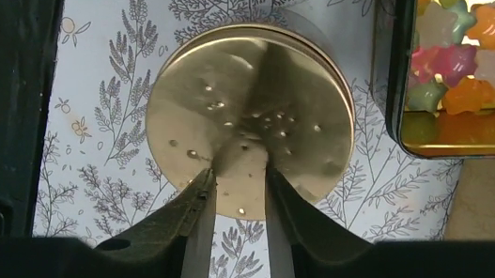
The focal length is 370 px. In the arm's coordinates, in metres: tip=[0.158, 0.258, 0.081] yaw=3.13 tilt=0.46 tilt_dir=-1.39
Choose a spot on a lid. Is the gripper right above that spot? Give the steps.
Lid: pixel (253, 110)
Spot straight below the gripper: (240, 173)
Gap right in the picture ~ 0.005 m
Gap up in the picture ~ 0.028 m
Picture right, in the arm's axes = (cos(yaw), sin(yaw)) = (cos(3.13), sin(3.13)) = (-1.000, 0.012)
Picture up, in the arm's axes = (-sin(yaw), cos(yaw)) = (-0.012, -1.000)
Move = gap right * picture right + gap up * picture up = 0.005 * (-1.000, 0.012) + 0.028 * (-0.012, -1.000) = (-0.005, -0.028) m
Goal = tip + move = (0.158, 0.258) + (-0.005, -0.028) = (0.153, 0.230) m
Length of the move = sqrt((-0.005)**2 + (-0.028)**2) = 0.028 m
Lined up (within 0.02 m)? 0.028 >= 0.02, so no
